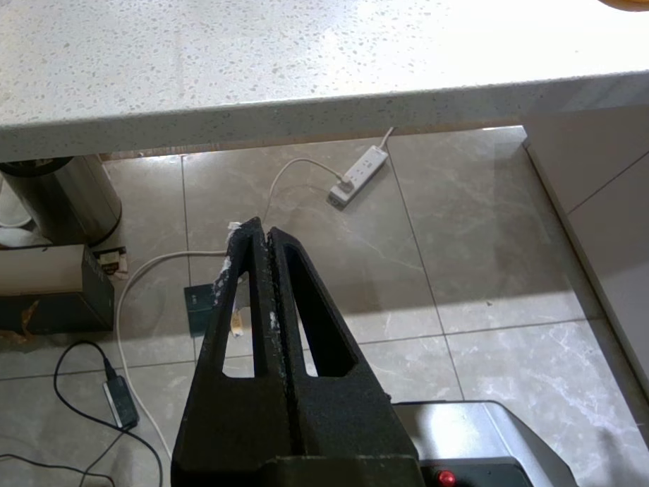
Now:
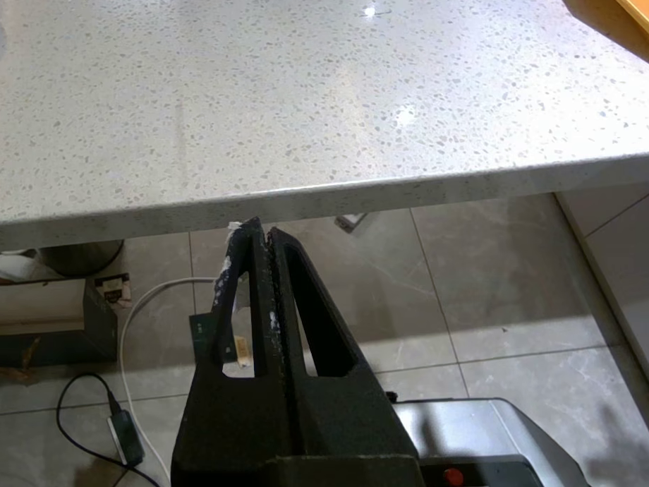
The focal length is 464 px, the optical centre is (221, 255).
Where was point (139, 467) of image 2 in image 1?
[134, 430]
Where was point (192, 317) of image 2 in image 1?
[187, 289]
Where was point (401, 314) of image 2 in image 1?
[389, 288]
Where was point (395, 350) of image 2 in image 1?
[383, 322]
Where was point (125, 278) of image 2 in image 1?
[122, 251]
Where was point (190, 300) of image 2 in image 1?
[185, 273]
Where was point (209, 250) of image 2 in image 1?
[205, 226]
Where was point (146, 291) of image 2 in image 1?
[142, 263]
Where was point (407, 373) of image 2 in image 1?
[395, 344]
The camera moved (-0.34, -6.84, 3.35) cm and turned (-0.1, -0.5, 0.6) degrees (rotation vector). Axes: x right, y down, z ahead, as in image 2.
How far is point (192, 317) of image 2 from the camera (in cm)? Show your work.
In image 1: (187, 289)
Lens distortion: small
Corrected for the turn = (187, 289) rotated by (0.1, 0.5, -0.6) degrees = (191, 288)
Parallax in y = 288 - 317 = -29 px
Pixels from centre = 288 - 255 = 33 px
Depth = (focal length * move down - pixels from centre * move ahead) / parallax = (464 * (-6.84) - 33 * 3.35) / (-29) = (-3173.76 - 110.55) / (-29) = -3284.31 / (-29) = 113.3 cm
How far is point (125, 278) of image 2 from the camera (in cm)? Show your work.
In image 1: (122, 251)
Lens distortion: small
Corrected for the turn = (122, 251) rotated by (0.1, 0.5, -0.6) degrees = (126, 251)
Parallax in y = 251 - 278 = -27 px
Pixels from centre = 251 - 255 = -4 px
Depth = (focal length * move down - pixels from centre * move ahead) / parallax = (464 * (-6.84) - (-4) * 3.35) / (-27) = (-3173.76 - (-13.4)) / (-27) = -3160.36 / (-27) = 117.1 cm
